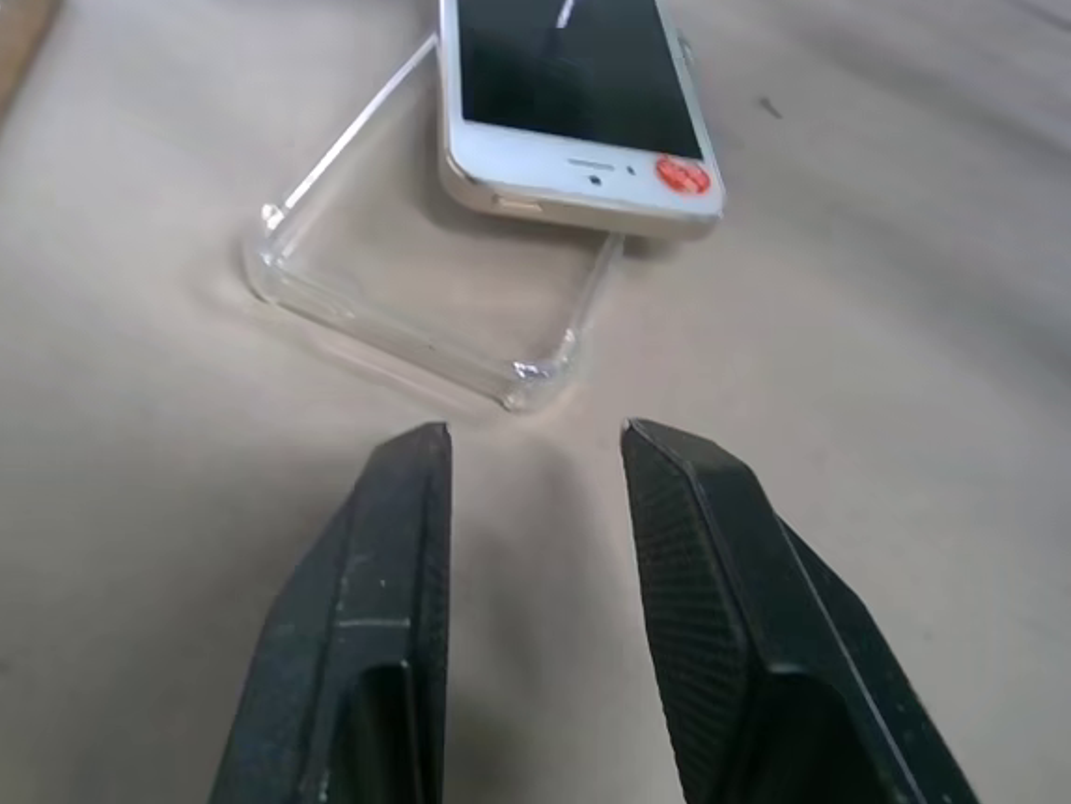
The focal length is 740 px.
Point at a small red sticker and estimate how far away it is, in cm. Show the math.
Position in the image: (687, 178)
Opposite edges: (657, 168), (710, 185)
Apparent span = sqrt((710 - 657)**2 + (185 - 168)**2) = 56 px
Physical span ~ 1.0 cm
Depth = focal length * physical span / apparent span = 740 * 1.0 / 56 = 13.2 cm
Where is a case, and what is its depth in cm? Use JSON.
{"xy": [480, 299], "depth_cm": 12.7}
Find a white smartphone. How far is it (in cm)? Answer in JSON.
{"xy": [571, 116], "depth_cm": 13.5}
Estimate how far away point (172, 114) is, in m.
0.134
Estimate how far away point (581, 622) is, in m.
0.095
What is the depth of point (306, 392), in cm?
11.1
